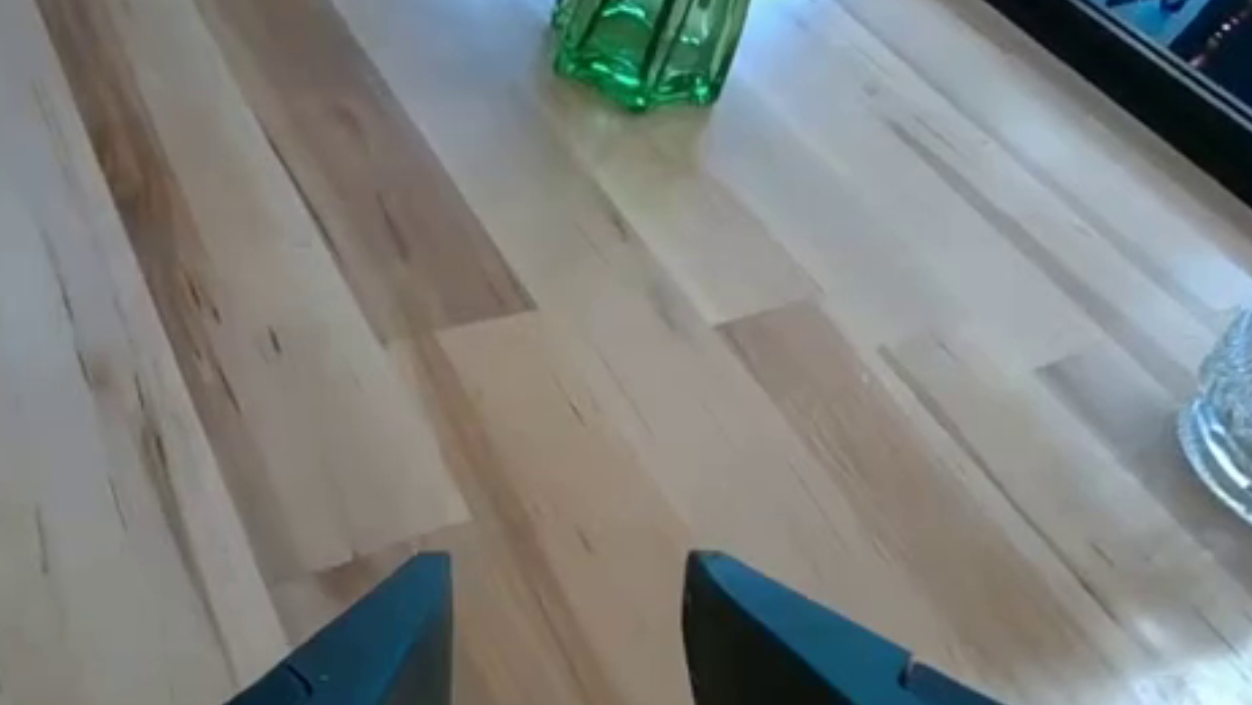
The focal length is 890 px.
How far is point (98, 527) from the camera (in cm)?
16.2
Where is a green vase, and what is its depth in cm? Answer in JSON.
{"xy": [654, 1], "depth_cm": 27.4}
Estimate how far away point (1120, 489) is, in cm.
23.2
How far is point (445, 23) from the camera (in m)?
0.296
